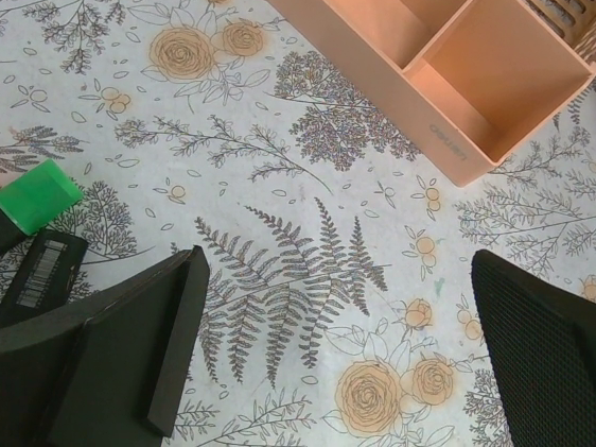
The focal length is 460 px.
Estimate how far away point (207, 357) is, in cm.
23.9
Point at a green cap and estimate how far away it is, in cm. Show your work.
Location: (42, 192)
Endpoints: (22, 175), (53, 218)
Size in the image = √((53 − 22)² + (218 − 175)²) = 53 px
True size ≈ 2.6 cm
Distance from the camera = focal length × true size ÷ size in the image = 460 × 2.6 ÷ 53 = 22.6 cm
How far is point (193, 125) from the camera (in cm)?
27.6
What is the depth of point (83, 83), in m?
0.26
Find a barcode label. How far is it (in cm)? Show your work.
Location: (39, 279)
Endpoints: (26, 306), (58, 242)
Size in the image = √((58 − 26)² + (306 − 242)²) = 72 px
True size ≈ 3.2 cm
Distance from the camera = focal length × true size ÷ size in the image = 460 × 3.2 ÷ 72 = 20.4 cm
